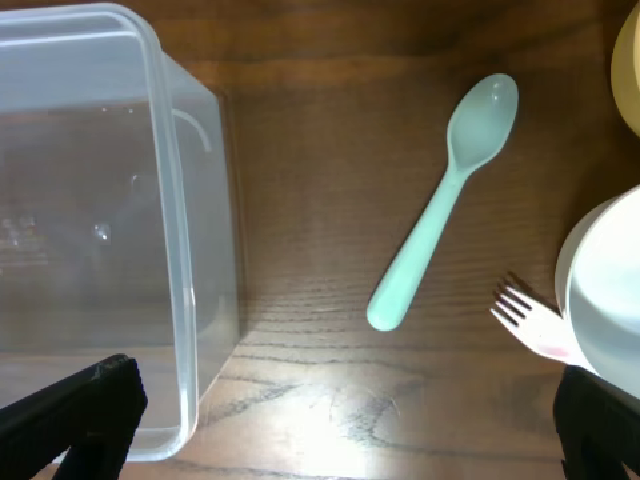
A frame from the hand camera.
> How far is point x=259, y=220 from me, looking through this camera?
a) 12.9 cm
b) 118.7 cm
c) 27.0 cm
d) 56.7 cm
c) 27.0 cm
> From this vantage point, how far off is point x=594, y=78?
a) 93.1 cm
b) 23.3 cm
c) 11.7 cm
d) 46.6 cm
b) 23.3 cm
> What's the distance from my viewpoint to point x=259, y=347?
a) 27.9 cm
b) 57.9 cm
a) 27.9 cm
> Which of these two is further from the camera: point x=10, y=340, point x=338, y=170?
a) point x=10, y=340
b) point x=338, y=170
a) point x=10, y=340
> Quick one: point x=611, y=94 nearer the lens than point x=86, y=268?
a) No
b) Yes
b) Yes
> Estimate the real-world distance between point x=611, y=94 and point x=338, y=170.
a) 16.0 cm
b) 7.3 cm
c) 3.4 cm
a) 16.0 cm
